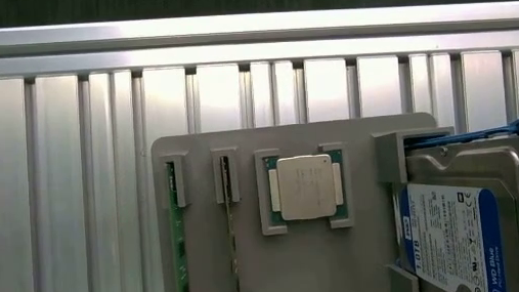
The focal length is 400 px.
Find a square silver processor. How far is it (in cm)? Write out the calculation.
Position in the image: (305, 176)
Endpoints: (303, 155), (310, 218)
Size in the image = sqrt((310 - 303)^2 + (218 - 155)^2) = 63 px
Physical size: about 4.3 cm
Distance from the camera = focal length * physical size / size in the image = 400 * 4.3 / 63 = 27.3 cm
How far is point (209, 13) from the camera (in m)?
1.147
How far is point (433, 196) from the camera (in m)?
0.227
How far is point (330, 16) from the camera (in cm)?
30.2
